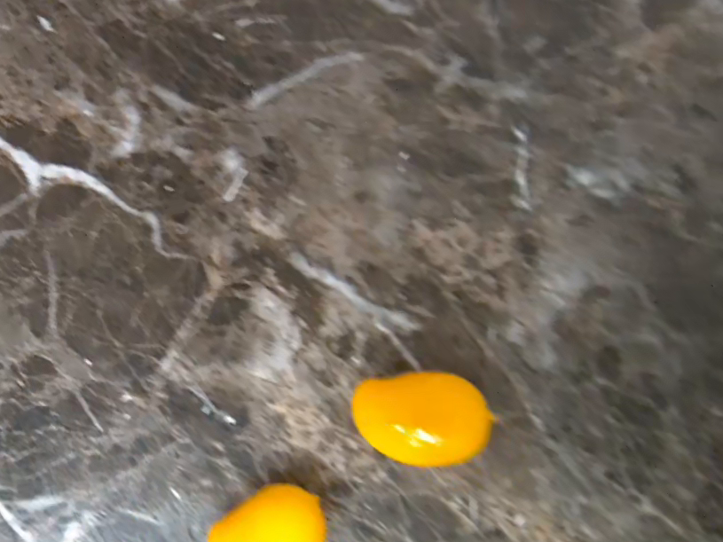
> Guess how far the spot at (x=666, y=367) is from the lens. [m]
Approximately 0.216 meters.
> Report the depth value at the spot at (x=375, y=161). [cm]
Approximately 22.4 centimeters.
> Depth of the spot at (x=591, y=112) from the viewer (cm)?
Approximately 22.9 centimeters.
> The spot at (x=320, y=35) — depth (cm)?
Approximately 23.1 centimeters.
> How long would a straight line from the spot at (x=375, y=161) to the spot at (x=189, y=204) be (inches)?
Approximately 2.6 inches.
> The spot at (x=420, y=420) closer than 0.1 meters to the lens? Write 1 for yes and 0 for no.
0
